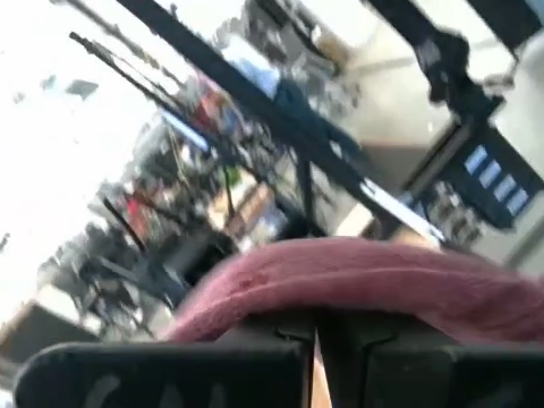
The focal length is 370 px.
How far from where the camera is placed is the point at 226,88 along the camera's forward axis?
1.767 feet

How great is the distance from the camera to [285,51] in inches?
155.60

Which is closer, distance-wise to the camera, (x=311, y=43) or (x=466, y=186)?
(x=466, y=186)

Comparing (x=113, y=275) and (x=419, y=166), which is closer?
(x=113, y=275)

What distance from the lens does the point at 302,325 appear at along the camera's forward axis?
0.211 feet

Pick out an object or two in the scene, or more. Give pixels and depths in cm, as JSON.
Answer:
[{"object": "maroon hat", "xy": [398, 288], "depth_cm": 7.9}]

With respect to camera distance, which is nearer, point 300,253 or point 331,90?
point 300,253

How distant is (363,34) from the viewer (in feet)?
13.402

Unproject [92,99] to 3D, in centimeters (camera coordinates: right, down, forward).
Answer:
(-158.3, -92.5, 329.8)

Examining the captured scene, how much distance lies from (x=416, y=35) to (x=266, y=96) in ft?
0.856

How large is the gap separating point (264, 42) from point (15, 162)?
8.526ft

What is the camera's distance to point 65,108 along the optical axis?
3240 millimetres

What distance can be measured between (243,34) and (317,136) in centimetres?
365.9

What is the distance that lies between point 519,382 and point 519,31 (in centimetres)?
261.5

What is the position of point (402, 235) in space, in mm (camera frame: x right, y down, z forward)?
(240, 57, 661)

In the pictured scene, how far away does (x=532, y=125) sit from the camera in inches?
66.85

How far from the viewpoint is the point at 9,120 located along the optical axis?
3.097m

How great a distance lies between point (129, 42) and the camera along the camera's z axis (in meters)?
2.575
